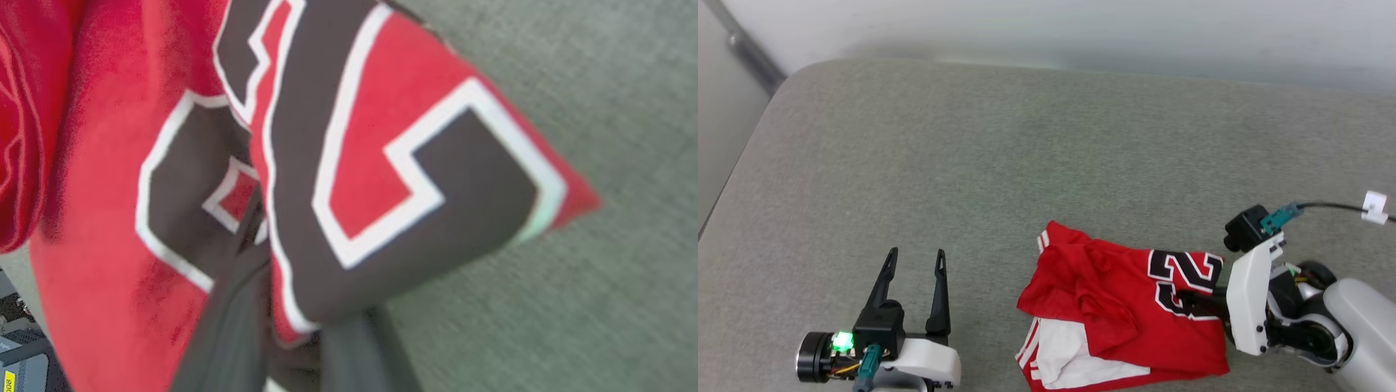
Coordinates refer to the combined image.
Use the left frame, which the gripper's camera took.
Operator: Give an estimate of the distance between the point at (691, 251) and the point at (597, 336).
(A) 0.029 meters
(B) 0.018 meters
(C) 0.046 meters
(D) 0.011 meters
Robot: A
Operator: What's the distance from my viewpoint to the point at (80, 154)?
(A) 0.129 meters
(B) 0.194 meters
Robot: A
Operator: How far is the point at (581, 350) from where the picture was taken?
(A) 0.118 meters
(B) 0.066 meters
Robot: A
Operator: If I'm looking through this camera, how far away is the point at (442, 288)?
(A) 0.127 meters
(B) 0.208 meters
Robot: A
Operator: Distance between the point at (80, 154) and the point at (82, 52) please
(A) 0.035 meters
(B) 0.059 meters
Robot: A
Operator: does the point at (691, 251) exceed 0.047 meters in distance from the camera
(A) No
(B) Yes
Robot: B
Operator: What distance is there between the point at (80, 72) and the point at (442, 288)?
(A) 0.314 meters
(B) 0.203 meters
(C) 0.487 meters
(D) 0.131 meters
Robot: D
